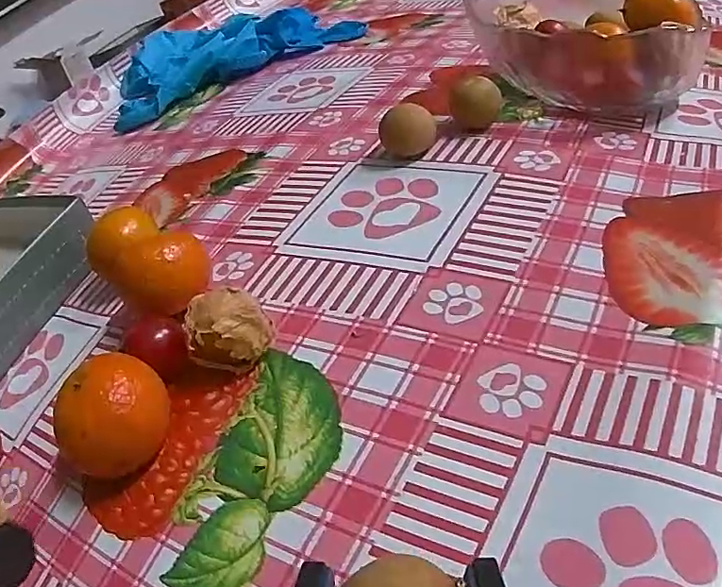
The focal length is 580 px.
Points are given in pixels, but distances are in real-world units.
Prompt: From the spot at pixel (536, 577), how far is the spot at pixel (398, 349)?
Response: About 3.2 in.

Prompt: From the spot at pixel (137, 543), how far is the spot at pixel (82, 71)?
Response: About 79.3 in.

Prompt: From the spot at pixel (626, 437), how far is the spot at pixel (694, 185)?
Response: About 5.0 in.

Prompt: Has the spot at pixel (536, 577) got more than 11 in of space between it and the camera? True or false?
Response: False.

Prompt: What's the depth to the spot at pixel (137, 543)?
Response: About 5.9 in.

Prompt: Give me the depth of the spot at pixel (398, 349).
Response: About 7.0 in.

